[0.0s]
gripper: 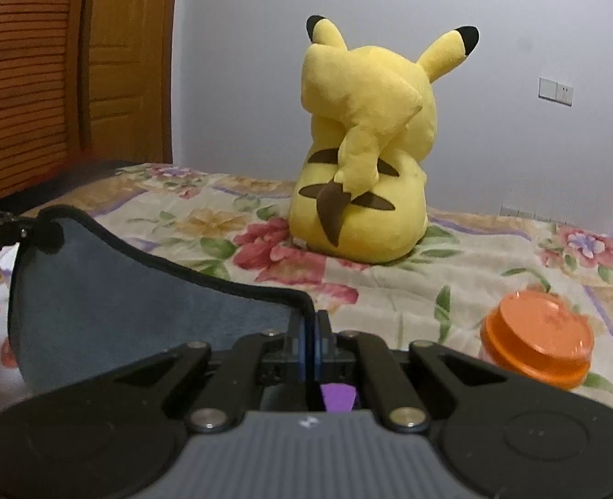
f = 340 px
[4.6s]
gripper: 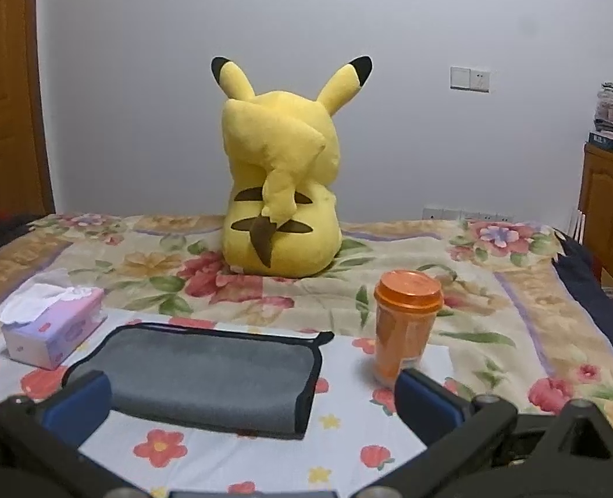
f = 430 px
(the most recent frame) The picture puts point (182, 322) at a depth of 63.0 centimeters.
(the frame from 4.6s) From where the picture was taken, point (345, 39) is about 159.3 centimeters away.
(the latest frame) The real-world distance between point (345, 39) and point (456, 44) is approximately 46.0 centimeters.
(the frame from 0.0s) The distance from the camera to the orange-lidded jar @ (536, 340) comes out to 15.2 centimeters.
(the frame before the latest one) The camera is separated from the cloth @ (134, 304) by 17.8 centimeters.
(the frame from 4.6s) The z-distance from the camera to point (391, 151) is 174.0 centimeters.
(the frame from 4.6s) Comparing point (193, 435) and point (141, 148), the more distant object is point (141, 148).
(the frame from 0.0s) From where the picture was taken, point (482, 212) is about 138.4 centimeters away.
